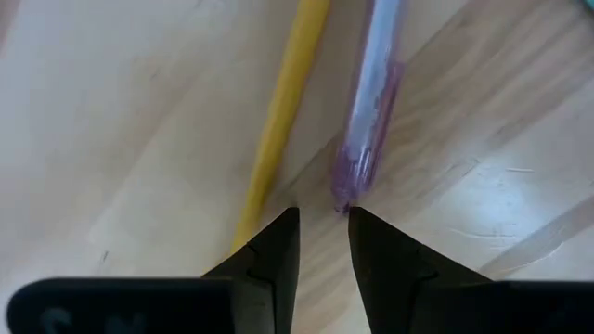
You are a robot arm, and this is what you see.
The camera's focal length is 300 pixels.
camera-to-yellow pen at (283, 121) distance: 9.2 cm.
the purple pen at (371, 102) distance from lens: 9.0 cm.
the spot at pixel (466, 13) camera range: 7.9 cm.
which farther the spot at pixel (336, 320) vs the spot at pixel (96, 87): The spot at pixel (336, 320).
